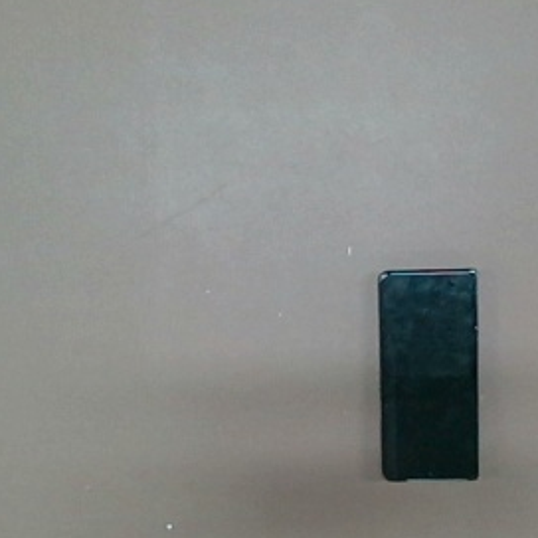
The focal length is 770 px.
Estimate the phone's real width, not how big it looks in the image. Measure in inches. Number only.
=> 2.8
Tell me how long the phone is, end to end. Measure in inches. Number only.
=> 6.1
